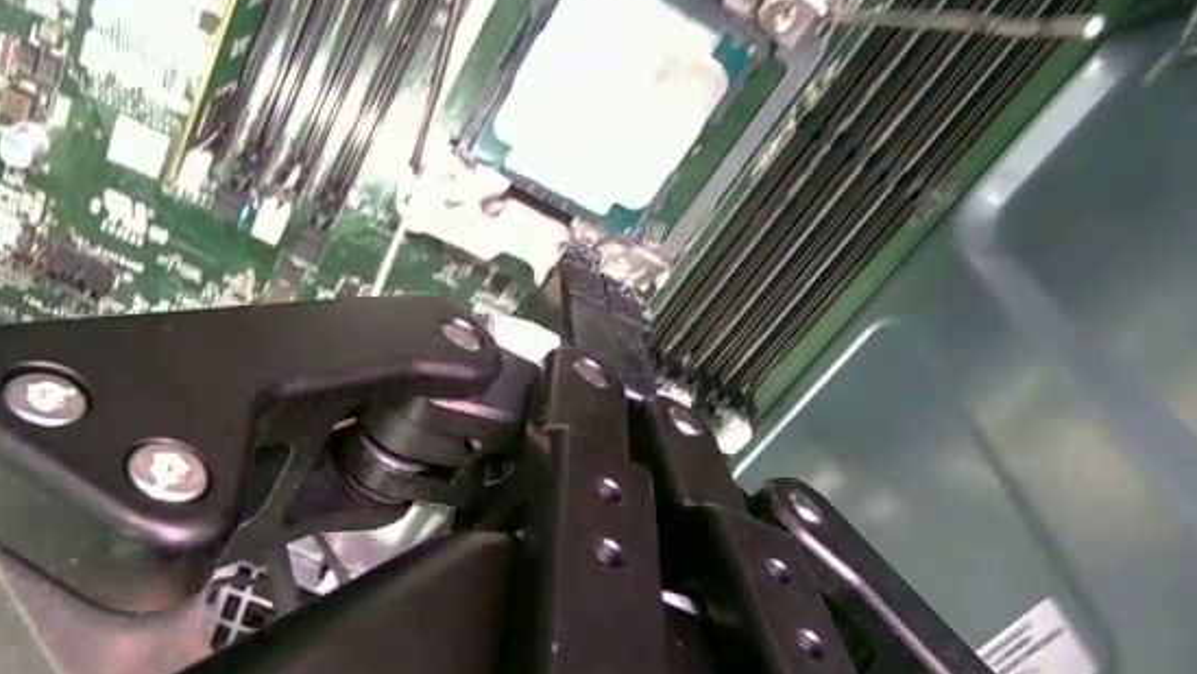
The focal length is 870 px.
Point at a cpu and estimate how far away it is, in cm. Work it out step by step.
Position in the image: (624, 90)
Endpoints: (563, 195), (667, 3)
Size in pixels = sqrt((667 - 563)**2 + (195 - 3)**2) = 218 px
True size ~ 4.8 cm
Depth = focal length * true size / size in pixels = 870 * 4.8 / 218 = 19.2 cm
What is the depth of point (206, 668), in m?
0.06
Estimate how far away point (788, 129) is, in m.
0.21
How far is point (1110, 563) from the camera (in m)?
0.14
